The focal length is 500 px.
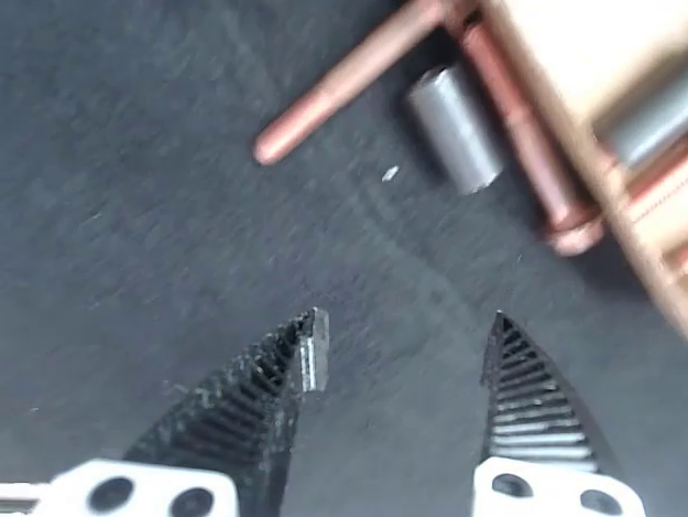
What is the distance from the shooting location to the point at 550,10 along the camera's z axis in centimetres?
13.7

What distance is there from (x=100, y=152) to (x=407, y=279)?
11.4 centimetres

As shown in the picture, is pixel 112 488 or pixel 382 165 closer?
pixel 112 488

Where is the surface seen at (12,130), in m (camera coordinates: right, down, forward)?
(-0.109, -0.042, 0.164)

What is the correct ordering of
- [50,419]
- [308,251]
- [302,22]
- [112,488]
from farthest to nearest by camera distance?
[50,419] → [308,251] → [302,22] → [112,488]

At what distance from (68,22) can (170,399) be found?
142 mm

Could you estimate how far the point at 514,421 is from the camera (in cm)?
9.0

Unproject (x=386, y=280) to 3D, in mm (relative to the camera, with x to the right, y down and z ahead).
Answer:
(16, 8, 181)

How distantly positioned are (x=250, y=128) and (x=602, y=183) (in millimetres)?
108

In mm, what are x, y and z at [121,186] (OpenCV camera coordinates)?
(-77, -25, 173)

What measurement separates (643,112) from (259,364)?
0.412ft

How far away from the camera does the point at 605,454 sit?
84 millimetres

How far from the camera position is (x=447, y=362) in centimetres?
19.4

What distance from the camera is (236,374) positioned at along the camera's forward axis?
0.343 ft

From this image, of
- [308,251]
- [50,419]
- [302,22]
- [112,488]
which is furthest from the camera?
[50,419]

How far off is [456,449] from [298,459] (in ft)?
0.22

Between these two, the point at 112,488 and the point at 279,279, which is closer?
the point at 112,488

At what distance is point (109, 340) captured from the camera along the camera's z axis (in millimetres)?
197

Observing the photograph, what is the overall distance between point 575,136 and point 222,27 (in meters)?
0.11

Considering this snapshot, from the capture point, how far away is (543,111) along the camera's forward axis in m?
0.15

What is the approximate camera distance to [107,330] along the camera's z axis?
0.641 ft

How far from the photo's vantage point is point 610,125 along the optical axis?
146mm

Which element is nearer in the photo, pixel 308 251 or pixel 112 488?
pixel 112 488
